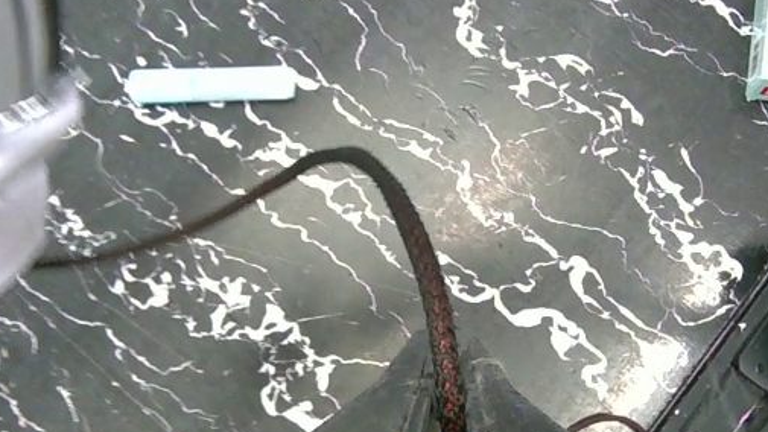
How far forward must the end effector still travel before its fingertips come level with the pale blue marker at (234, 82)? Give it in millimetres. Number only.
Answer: 315
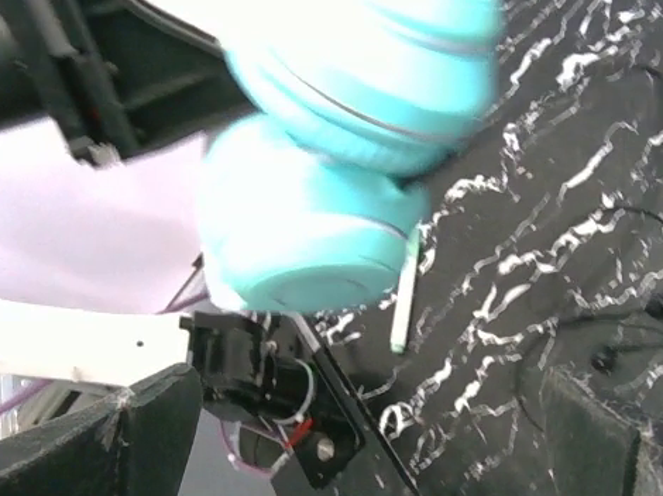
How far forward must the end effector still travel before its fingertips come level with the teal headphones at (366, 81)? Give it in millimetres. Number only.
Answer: 66
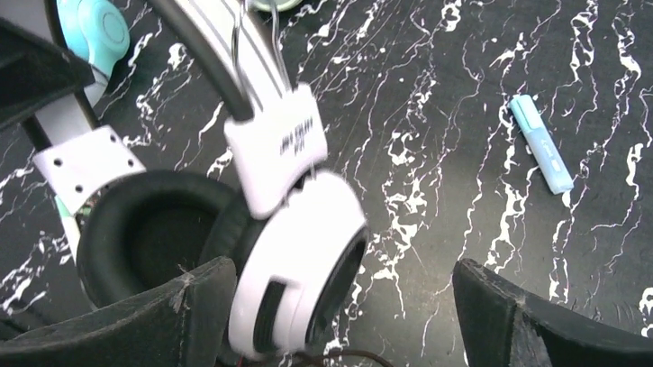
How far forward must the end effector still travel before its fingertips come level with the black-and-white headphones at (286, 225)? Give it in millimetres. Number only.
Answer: 9
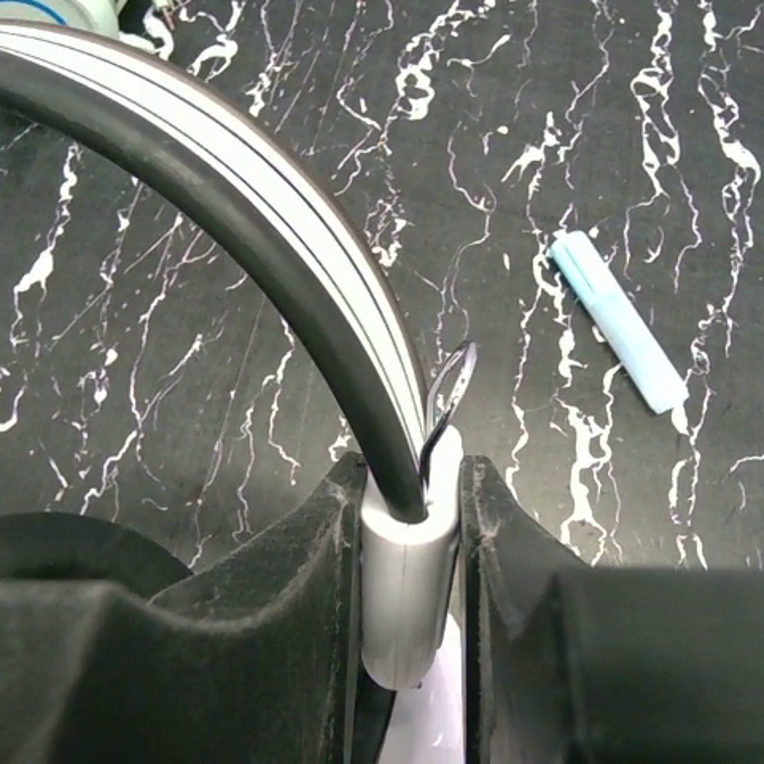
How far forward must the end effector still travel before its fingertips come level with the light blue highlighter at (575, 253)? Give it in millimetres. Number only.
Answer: 233
